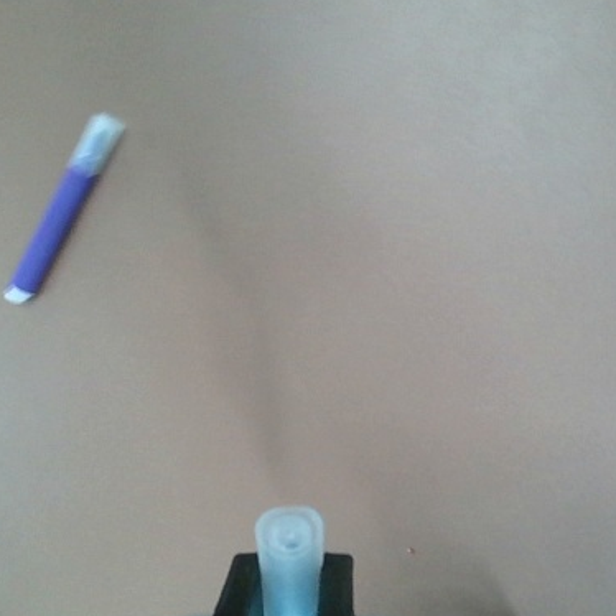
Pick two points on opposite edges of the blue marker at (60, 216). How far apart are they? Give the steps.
Real span ≈ 13.4 cm
Opposite edges: (17, 303), (110, 116)
Apparent span = √((110 − 17)² + (303 − 116)²) = 209 px
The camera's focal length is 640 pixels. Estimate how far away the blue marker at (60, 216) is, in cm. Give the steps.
Depth = focal length × real span / apparent span = 640 × 13.4 / 209 = 41.0 cm
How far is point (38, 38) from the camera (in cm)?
39.4
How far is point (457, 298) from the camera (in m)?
0.336
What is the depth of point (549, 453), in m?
0.330
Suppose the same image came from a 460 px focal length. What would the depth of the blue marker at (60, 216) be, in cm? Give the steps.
Depth = focal length × real span / apparent span = 460 × 13.4 / 209 = 29.5 cm
